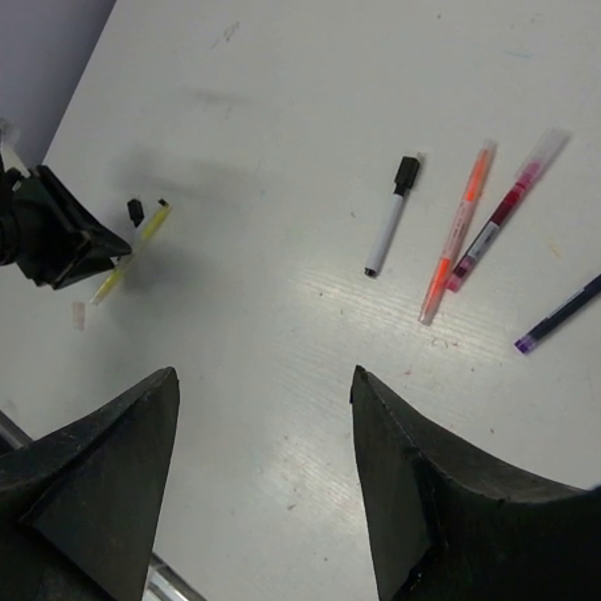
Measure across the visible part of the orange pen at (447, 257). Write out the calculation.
Real size ≈ 15.4 cm
Edge pixels: (424, 322), (491, 141)
Size in pixels = √((491 − 424)² + (322 − 141)²) = 193 px
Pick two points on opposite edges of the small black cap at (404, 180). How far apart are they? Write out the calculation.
Real size ≈ 3.2 cm
Edge pixels: (400, 193), (413, 157)
Size in pixels = √((413 − 400)² + (193 − 157)²) = 38 px
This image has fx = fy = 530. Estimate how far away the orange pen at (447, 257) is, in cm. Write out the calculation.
Depth = focal length × real size / size in pixels = 530 × 15.4 / 193 = 42.3 cm
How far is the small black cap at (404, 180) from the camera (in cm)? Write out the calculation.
Depth = focal length × real size / size in pixels = 530 × 3.2 / 38 = 44.6 cm
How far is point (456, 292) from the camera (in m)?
0.400
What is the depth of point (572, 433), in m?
0.341
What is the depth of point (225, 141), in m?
0.560
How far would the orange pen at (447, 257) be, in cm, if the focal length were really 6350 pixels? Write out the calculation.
Depth = focal length × real size / size in pixels = 6350 × 15.4 / 193 = 506.7 cm
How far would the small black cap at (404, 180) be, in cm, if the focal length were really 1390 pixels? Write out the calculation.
Depth = focal length × real size / size in pixels = 1390 × 3.2 / 38 = 117.1 cm
